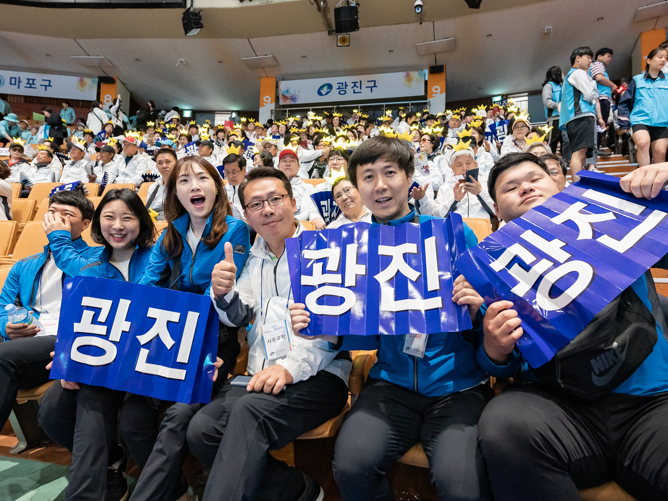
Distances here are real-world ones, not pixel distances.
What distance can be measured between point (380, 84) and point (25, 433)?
42.2 ft

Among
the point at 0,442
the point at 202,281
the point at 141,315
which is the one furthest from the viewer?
the point at 0,442

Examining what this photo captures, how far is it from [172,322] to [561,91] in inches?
201

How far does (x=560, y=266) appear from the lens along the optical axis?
97cm

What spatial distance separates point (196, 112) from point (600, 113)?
1575cm

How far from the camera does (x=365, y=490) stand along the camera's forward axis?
108 cm

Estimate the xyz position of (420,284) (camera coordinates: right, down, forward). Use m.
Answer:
(0.26, 0.10, 1.16)

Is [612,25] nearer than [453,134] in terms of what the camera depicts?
No

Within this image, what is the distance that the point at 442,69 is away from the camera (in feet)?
39.3

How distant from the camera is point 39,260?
6.27ft

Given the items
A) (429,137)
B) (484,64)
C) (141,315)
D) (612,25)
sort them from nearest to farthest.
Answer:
(141,315) → (429,137) → (612,25) → (484,64)

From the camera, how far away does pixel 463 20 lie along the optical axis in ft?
32.4

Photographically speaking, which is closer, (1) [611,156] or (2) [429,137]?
(2) [429,137]

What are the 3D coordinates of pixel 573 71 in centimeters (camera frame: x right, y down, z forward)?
(241, -179, 394)

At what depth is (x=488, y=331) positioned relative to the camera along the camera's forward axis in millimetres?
1044

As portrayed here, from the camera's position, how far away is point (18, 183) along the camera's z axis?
17.0 feet

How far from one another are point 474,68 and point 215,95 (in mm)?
9216

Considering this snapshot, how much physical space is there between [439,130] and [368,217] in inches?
264

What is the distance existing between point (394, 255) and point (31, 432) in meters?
2.17

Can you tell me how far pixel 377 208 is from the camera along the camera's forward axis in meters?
1.41

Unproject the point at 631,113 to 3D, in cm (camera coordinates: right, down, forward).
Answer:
(277, -126, 364)

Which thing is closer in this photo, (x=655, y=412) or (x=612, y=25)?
(x=655, y=412)

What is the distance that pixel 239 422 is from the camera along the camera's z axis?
1.17 meters
